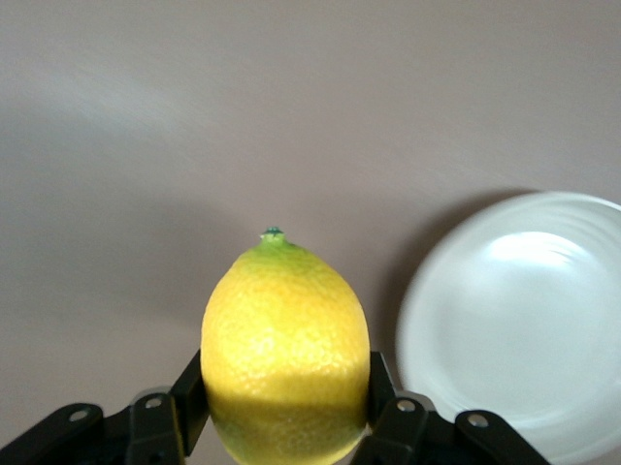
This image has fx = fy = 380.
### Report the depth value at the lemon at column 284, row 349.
4.5 in

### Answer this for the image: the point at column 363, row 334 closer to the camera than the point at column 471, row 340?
yes

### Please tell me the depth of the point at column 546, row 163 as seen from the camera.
10.2 in

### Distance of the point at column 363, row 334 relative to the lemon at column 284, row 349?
1.3 in

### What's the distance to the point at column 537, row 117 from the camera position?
10.0 in

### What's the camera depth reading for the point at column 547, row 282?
10.2 in

